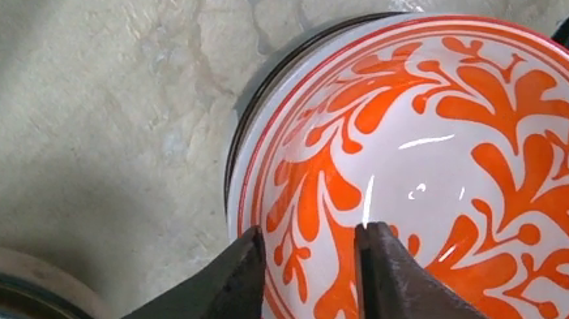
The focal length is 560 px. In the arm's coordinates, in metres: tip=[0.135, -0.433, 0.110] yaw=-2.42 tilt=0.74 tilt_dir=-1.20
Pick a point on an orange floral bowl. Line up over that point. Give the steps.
Orange floral bowl: at (439, 126)
Spot straight below the gripper: (296, 207)
Error right in the picture ≈ 0.052 m
Error up in the picture ≈ 0.023 m
Picture right, in the arm's axes = (cos(yaw), sin(yaw)) = (cos(-2.42), sin(-2.42)) = (-0.751, -0.661)
Picture up, in the arm's axes = (-sin(yaw), cos(yaw)) = (0.661, -0.751)
Move = error right × picture right + error up × picture up = 0.052 × (-0.751, -0.661) + 0.023 × (0.661, -0.751) = (-0.024, -0.052) m
New position = tip + move = (0.135, -0.433) + (-0.024, -0.052) = (0.111, -0.485) m
Length of the move = √((-0.024)² + (-0.052)²) = 0.057 m
Lined up already (within 0.02 m)? 0.057 ≥ 0.02, so no
